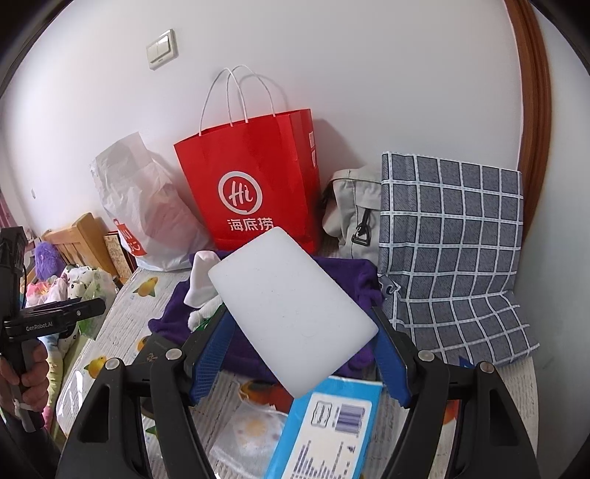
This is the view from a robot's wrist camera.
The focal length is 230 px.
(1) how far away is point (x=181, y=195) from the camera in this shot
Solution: The camera is separated from point (x=181, y=195) by 54.1 centimetres.
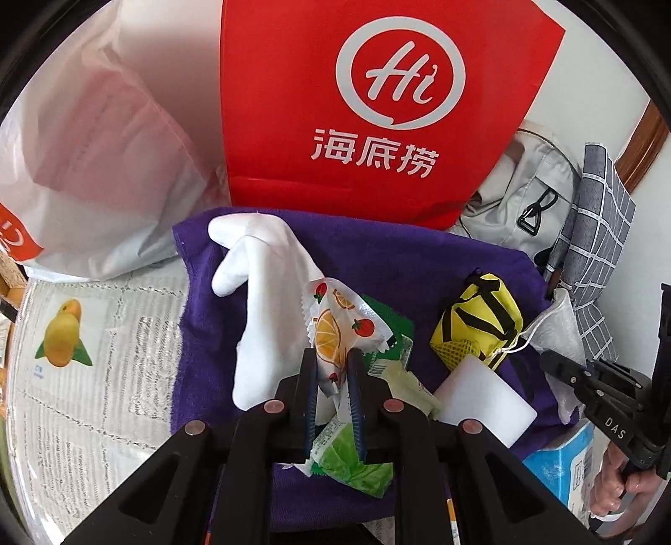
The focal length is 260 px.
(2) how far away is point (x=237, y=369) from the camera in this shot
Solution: The camera is separated from point (x=237, y=369) by 12.6 centimetres.
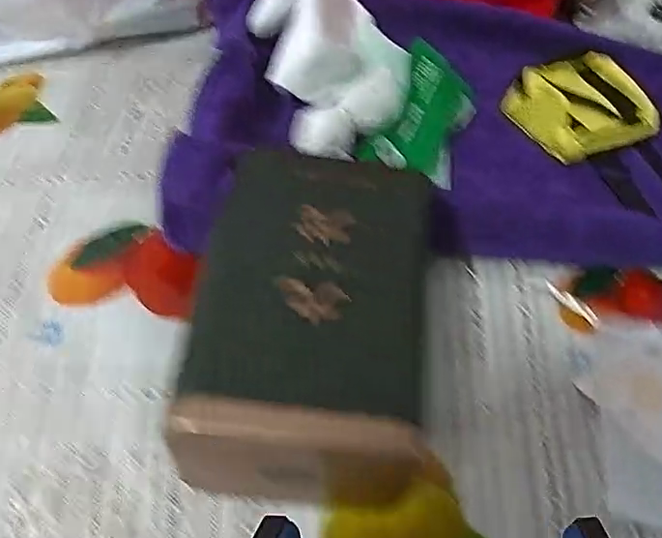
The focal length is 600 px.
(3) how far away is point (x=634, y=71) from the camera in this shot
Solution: The camera is separated from point (x=634, y=71) by 40.9 centimetres.
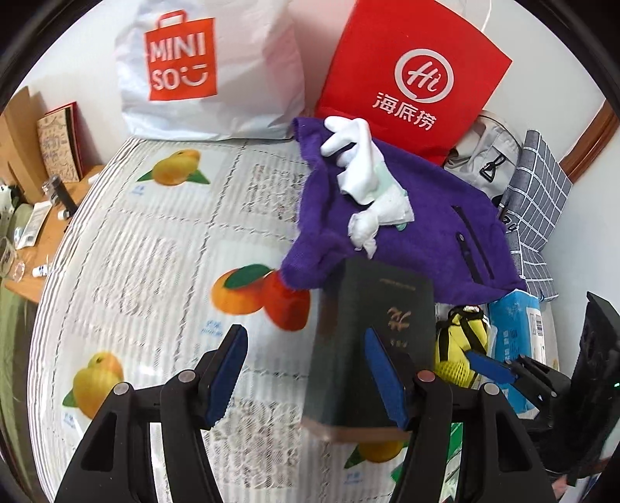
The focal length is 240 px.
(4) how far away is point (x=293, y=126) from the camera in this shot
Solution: The camera is separated from point (x=293, y=126) by 26.3 centimetres.
